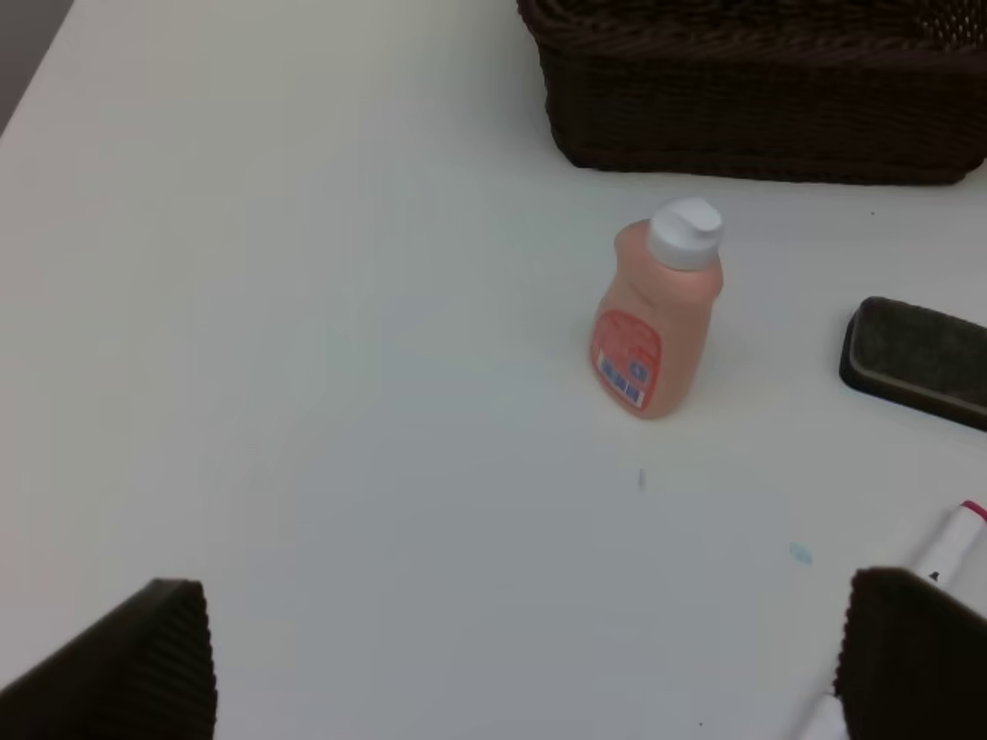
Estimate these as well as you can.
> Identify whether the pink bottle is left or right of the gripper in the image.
right
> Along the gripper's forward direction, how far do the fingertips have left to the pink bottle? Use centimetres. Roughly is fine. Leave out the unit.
24
